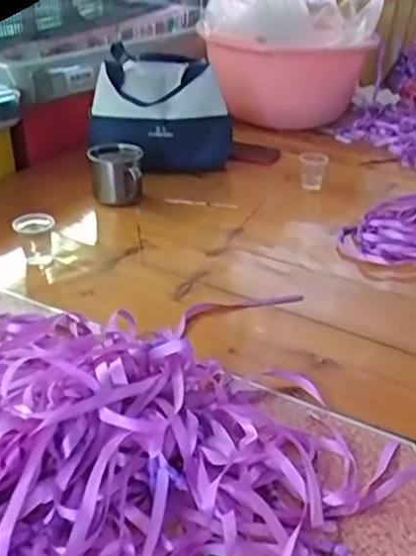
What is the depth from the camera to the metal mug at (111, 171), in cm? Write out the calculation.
Edges: (114, 143), (114, 206)
True size across the line of sight ≈ 10.4 cm
Size in the image = 206 - 143 = 63 px
Focal length ≈ 620 px
Depth = focal length · true size / size in the image = 620 · 10.4 / 63 = 102.3 cm
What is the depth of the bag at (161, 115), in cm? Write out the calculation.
Edges: (88, 120), (231, 120)
True size across the line of sight ≈ 26.3 cm
Size in the image = 231 - 88 = 143 px
Depth = focal length · true size / size in the image = 620 · 26.3 / 143 = 114.0 cm
